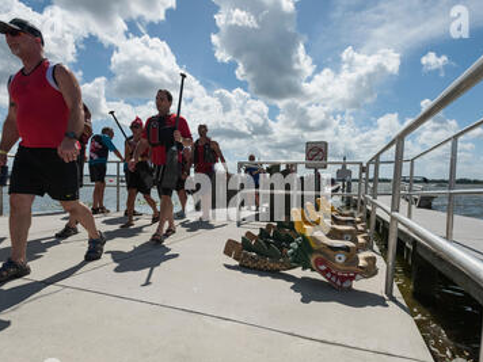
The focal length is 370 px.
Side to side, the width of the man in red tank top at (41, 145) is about 0.5 metres.
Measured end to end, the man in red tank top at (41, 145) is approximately 1.5 metres.
